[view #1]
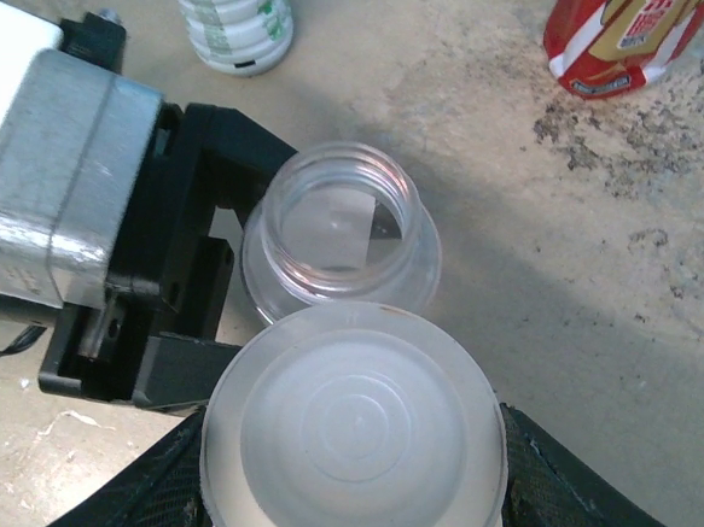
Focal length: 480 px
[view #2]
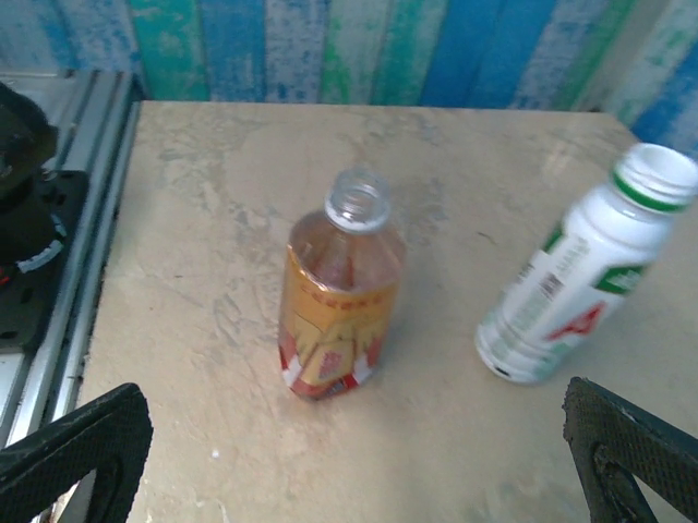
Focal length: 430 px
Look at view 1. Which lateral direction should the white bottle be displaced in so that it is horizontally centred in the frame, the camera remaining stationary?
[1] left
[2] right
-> [2]
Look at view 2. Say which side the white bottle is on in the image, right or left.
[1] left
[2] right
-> [2]
